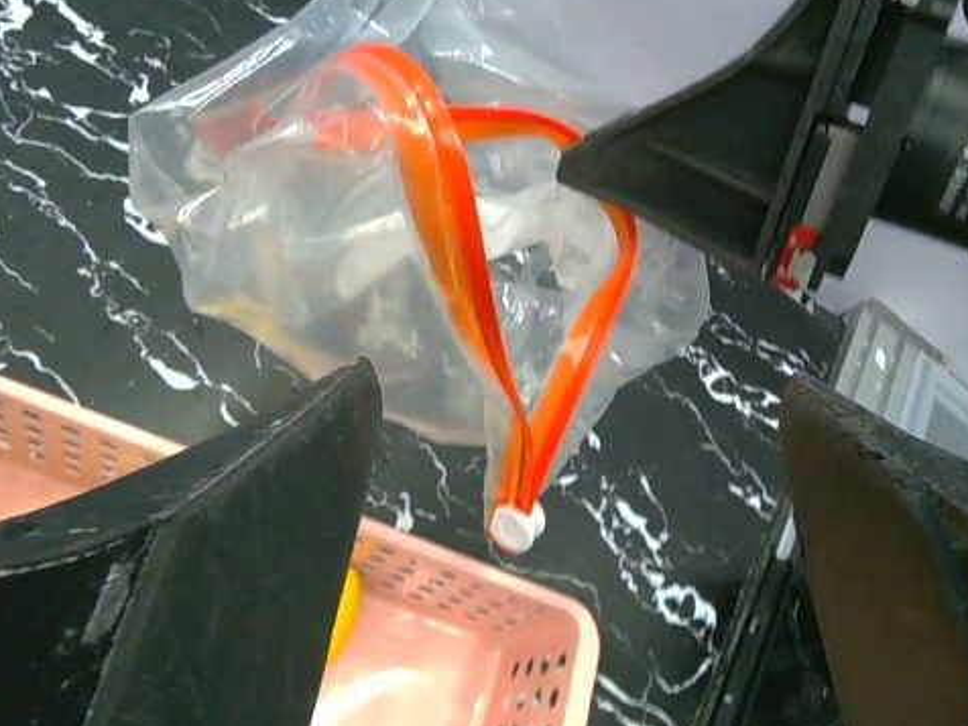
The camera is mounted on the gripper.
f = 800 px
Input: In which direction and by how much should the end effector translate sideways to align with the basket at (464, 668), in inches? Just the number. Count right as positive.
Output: -2.3
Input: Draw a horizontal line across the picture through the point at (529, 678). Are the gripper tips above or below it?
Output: above
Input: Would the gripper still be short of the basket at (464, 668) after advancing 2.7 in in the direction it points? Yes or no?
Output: no
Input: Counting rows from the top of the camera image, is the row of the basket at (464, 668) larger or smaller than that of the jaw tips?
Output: larger
